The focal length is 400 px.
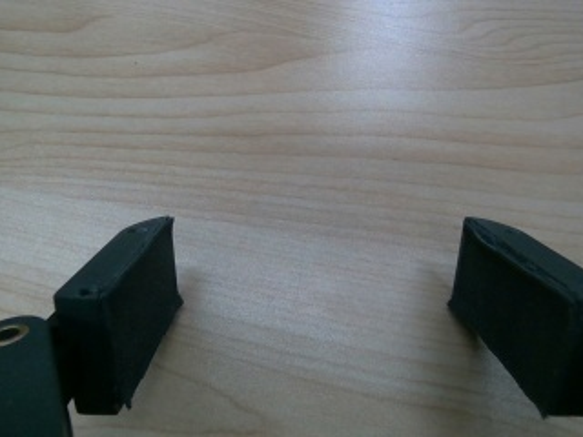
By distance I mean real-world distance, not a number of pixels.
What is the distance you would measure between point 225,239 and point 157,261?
0.118 feet

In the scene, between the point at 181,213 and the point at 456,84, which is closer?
the point at 181,213

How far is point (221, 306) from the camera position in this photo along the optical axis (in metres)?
0.107

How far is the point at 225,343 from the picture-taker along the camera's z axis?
102 millimetres

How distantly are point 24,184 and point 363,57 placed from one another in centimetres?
12.9

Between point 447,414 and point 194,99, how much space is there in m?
0.125

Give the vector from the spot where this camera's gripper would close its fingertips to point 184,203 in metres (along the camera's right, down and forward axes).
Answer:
(-0.039, -0.013, 0.009)

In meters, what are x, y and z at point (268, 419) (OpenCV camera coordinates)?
(-0.006, 0.048, 0.094)

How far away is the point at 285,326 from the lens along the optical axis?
105 mm

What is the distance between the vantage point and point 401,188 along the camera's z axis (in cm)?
12.7

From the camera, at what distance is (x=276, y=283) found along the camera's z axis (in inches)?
4.35

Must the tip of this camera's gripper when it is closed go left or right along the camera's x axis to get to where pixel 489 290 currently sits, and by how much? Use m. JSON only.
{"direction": "right", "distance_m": 0.034}

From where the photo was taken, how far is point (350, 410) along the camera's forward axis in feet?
0.313

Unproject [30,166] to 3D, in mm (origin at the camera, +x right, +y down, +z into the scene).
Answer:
(-85, -17, 126)

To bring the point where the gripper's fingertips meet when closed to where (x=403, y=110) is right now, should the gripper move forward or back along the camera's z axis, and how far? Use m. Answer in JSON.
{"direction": "forward", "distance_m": 0.030}

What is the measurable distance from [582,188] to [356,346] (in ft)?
0.301

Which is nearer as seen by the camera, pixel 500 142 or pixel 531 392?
pixel 531 392

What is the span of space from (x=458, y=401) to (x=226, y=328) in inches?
2.38

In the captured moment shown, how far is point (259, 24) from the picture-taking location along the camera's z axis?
0.536 ft

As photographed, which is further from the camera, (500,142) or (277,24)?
(277,24)

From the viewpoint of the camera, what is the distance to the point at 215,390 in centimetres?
9.6

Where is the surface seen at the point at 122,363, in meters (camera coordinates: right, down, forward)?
(-0.029, 0.025, 0.068)

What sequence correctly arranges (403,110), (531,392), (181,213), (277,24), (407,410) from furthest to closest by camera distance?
(277,24) → (403,110) → (181,213) → (407,410) → (531,392)

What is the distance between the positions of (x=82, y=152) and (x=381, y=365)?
11.3 cm

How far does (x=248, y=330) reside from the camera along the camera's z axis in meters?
0.104

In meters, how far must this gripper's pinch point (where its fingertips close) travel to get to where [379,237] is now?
0.021

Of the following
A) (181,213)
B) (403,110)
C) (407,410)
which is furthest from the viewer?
(403,110)
